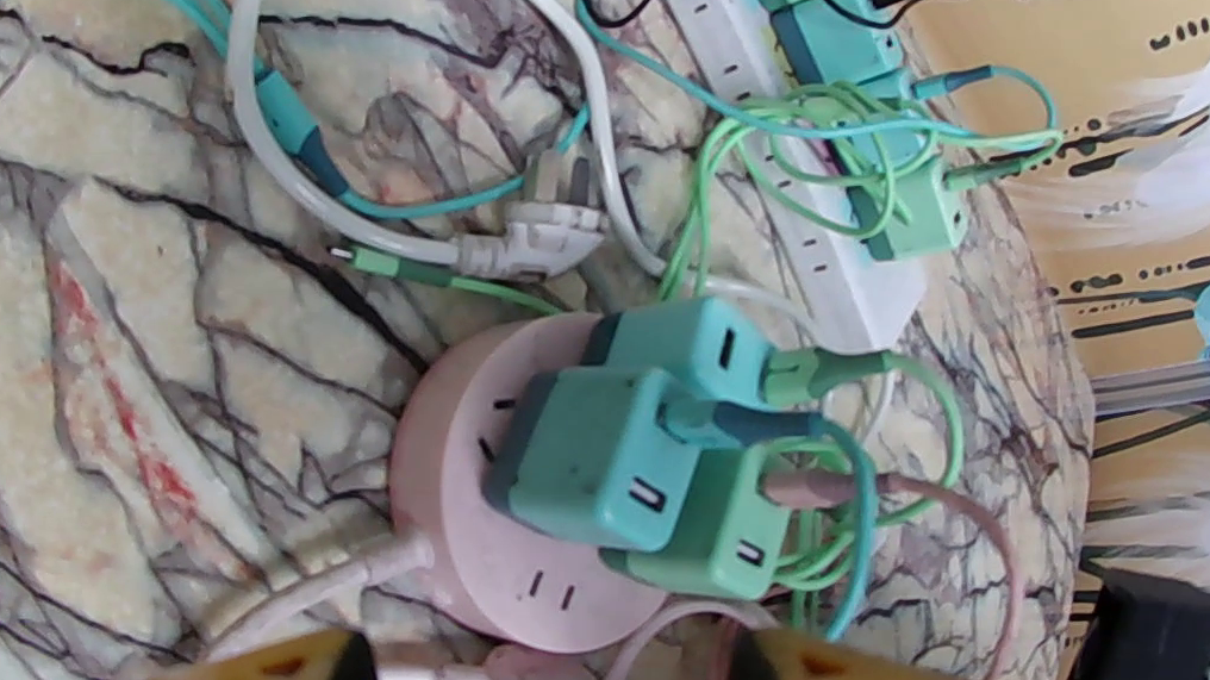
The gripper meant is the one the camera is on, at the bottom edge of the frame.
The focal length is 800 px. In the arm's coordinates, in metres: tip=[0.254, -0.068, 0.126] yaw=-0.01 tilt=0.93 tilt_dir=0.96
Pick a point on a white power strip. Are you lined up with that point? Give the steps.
White power strip: pixel (860, 303)
Where the gripper would land if it went straight down: (228, 545)
Error right in the image ≈ 0.264 m
Error up in the image ≈ 0.093 m
Image right, in the arm's axes = (cos(yaw), sin(yaw)) = (cos(-0.01), sin(-0.01)) = (1.000, -0.010)
Image up, in the arm's axes = (-sin(yaw), cos(yaw)) = (0.010, 1.000)
Move = error right × image right + error up × image up = 0.264 × (1.000, -0.010) + 0.093 × (0.010, 1.000) = (0.265, 0.090) m
Goal = tip + move = (0.254, -0.068) + (0.265, 0.090) = (0.519, 0.022) m
Length of the move = √(0.265² + 0.090²) = 0.280 m
Lined up (within 0.02 m)? 0.280 ≥ 0.02, so no
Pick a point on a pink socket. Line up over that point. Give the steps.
Pink socket: pixel (500, 578)
Where the gripper would land if it went straight down: (228, 545)
Error right in the image ≈ 0.064 m
Error up in the image ≈ -0.006 m
Image right, in the arm's axes = (cos(yaw), sin(yaw)) = (cos(-0.01), sin(-0.01)) = (1.000, -0.010)
Image up, in the arm's axes = (-sin(yaw), cos(yaw)) = (0.010, 1.000)
Move = error right × image right + error up × image up = 0.064 × (1.000, -0.010) + (-0.006) × (0.010, 1.000) = (0.064, -0.007) m
Goal = tip + move = (0.254, -0.068) + (0.064, -0.007) = (0.318, -0.075) m
Length of the move = √(0.064² + (-0.007)²) = 0.064 m
Lined up before the move (within 0.02 m)? 0.064 ≥ 0.02, so no
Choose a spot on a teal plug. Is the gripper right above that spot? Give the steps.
Teal plug: pixel (585, 463)
Where the gripper would land if it went straight down: (228, 545)
Error right in the image ≈ 0.061 m
Error up in the image ≈ 0.024 m
Image right, in the arm's axes = (cos(yaw), sin(yaw)) = (cos(-0.01), sin(-0.01)) = (1.000, -0.010)
Image up, in the arm's axes = (-sin(yaw), cos(yaw)) = (0.010, 1.000)
Move = error right × image right + error up × image up = 0.061 × (1.000, -0.010) + 0.024 × (0.010, 1.000) = (0.061, 0.023) m
Goal = tip + move = (0.254, -0.068) + (0.061, 0.023) = (0.315, -0.045) m
Length of the move = √(0.061² + 0.023²) = 0.065 m
Lined up (within 0.02 m)? 0.065 ≥ 0.02, so no
